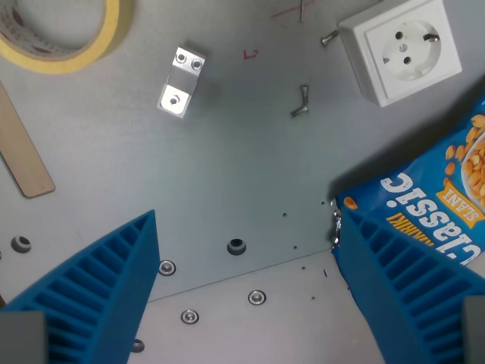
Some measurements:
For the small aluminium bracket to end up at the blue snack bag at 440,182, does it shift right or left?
right

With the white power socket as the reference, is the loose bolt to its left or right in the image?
left

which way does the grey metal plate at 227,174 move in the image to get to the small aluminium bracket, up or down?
up

